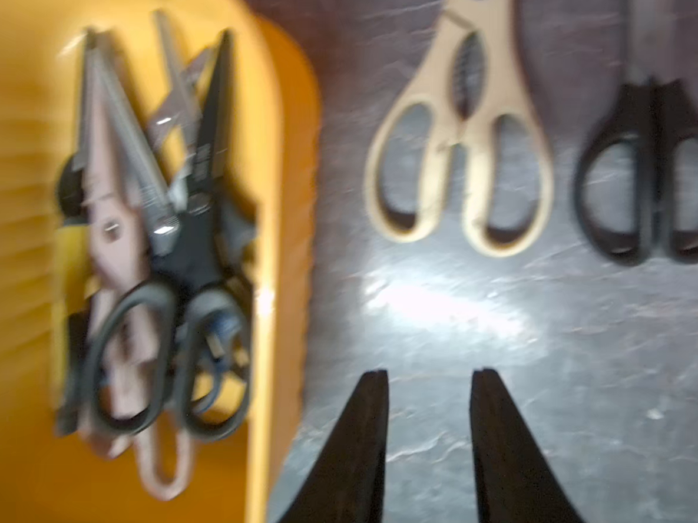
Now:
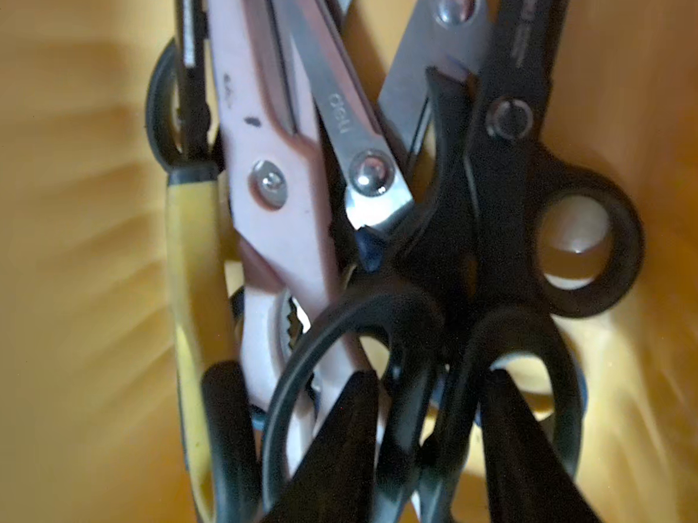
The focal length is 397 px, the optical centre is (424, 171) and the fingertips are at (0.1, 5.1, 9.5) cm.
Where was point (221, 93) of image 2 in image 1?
[92, 184]
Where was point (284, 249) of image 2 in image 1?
[115, 263]
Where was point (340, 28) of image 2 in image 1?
[154, 153]
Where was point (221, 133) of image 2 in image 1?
[89, 203]
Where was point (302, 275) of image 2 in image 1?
[121, 277]
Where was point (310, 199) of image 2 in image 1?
[130, 237]
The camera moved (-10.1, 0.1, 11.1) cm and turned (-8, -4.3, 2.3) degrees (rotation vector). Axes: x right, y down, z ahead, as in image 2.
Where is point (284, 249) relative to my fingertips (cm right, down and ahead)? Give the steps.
Match in image 1: (115, 263)
Lens distortion: small
With the camera's turn undone = (115, 263) rotated by (8, 4.3, -2.3) degrees = (169, 214)
Shift in x = 169 − 284 = -115 px
Pixels from centre = 169 − 424 = -255 px
Depth = (focal length × move right − pixels from centre × move ahead) / shift = (397 × (-10.1) − (-255) × 11.1) / (-115) = (-4009.7 − (-2830.5)) / (-115) = -1179.2 / (-115) = 10.3 cm
Right of the camera = (x − centre x) × depth / focal length = (284 − 424) × 10.3 / 397 = -3.6 cm
Down from the camera = (y − centre y) × depth / focal length = (249 − 171) × 10.3 / 397 = 2.0 cm
From the fingertips = (right, down, depth) − fingertips = (-3.6, 2.0, 10.3) − (0.1, 5.1, 9.5) = (-3.7, -3.1, 0.8) cm
Is that point where the fingertips would close? no
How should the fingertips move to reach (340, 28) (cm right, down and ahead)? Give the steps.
Match in image 1: (154, 153)
Lens distortion: small
With the camera's turn undone = (154, 153) rotated by (8, 4.3, -2.3) degrees = (191, 109)
Shift in x = 191 − 340 = -149 px
Pixels from centre = 191 − 424 = -233 px
Depth = (focal length × move right − pixels from centre × move ahead) / shift = (397 × (-10.1) − (-233) × 11.1) / (-149) = (-4009.7 − (-2586.3)) / (-149) = -1423.4 / (-149) = 9.6 cm
Right of the camera ≈ -2.0 cm
Down from the camera ≈ -3.2 cm
From the fingertips = (right, down, depth) − fingertips = (-2.0, -3.2, 9.6) − (0.1, 5.1, 9.5) = (-2.1, -8.3, 0.1) cm
Is that point where the fingertips would close? no
